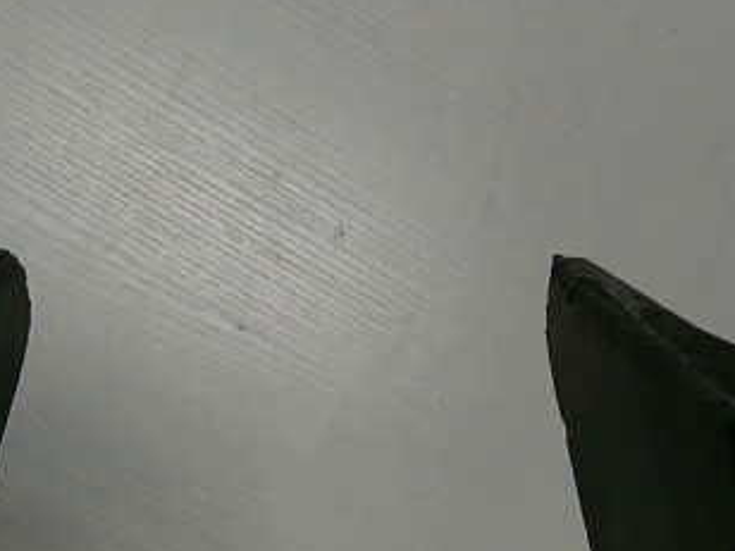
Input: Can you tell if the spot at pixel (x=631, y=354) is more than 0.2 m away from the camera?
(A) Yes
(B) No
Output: B
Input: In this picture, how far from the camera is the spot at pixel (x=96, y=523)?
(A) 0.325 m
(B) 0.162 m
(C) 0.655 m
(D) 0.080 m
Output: A
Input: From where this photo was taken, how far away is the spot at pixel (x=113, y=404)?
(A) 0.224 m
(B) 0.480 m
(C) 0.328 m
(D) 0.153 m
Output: C
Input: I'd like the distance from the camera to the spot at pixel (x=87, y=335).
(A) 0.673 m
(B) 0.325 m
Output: B
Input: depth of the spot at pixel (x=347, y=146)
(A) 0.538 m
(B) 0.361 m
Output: B
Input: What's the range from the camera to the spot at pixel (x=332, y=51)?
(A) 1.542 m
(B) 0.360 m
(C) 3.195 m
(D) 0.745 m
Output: B
